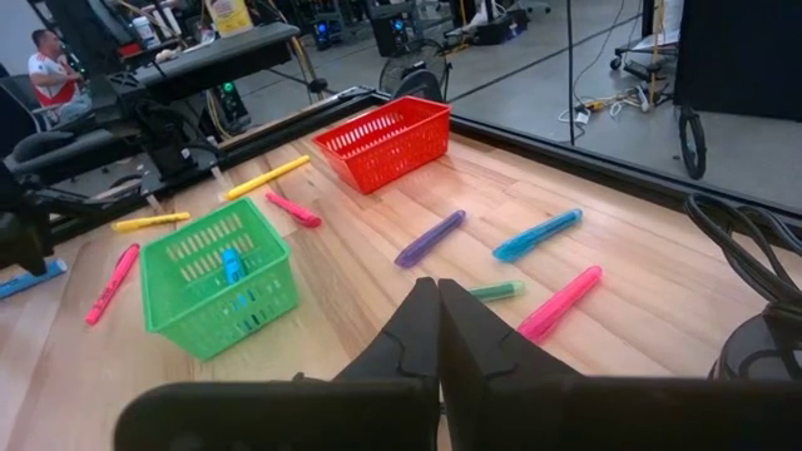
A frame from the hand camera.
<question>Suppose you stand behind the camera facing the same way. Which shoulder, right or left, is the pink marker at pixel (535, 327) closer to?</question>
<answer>right</answer>
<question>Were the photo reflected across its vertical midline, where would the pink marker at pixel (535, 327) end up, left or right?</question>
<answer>left</answer>
